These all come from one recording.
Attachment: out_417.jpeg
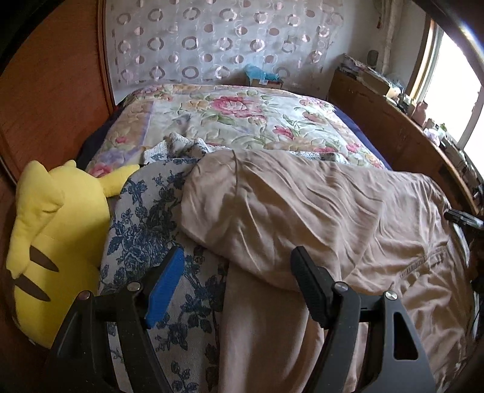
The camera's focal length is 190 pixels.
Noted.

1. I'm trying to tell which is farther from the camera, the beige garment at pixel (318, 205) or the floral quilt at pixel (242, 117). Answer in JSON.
{"answer": "floral quilt"}
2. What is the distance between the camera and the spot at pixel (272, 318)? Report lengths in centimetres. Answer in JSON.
{"answer_cm": 10.2}
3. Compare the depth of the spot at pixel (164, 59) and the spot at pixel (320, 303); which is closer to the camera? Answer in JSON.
{"answer": "spot at pixel (320, 303)"}
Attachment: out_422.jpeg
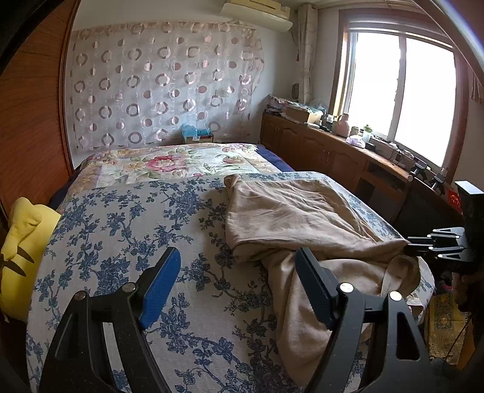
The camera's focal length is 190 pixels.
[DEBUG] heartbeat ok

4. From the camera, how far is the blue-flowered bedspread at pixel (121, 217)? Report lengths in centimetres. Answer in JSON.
{"answer_cm": 25.8}
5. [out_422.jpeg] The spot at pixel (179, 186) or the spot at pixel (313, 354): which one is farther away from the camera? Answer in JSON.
{"answer": "spot at pixel (179, 186)"}
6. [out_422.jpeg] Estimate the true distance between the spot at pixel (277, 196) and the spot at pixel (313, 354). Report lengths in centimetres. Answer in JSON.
{"answer_cm": 29.6}
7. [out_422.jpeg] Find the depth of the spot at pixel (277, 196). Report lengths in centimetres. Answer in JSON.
{"answer_cm": 36.7}
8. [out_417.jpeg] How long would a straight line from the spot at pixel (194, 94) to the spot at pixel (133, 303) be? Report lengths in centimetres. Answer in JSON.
{"answer_cm": 111.7}
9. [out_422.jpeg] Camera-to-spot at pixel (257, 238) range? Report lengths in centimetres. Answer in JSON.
{"answer_cm": 21.1}
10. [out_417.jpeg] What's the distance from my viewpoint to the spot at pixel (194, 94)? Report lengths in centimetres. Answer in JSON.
{"answer_cm": 92.8}
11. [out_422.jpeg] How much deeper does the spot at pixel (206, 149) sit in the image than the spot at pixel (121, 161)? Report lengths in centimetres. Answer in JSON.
{"answer_cm": 29.9}
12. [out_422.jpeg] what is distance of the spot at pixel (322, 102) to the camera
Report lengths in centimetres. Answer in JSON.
{"answer_cm": 175.7}
